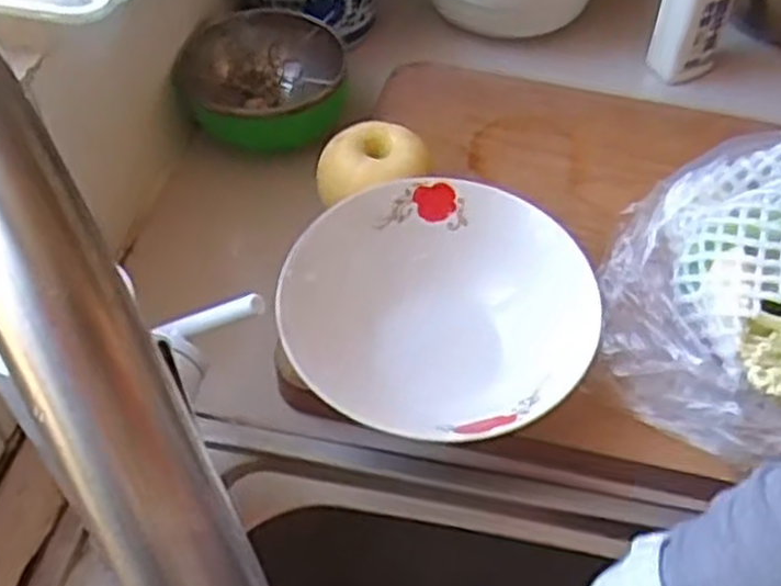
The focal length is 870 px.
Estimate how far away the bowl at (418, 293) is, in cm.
50.2
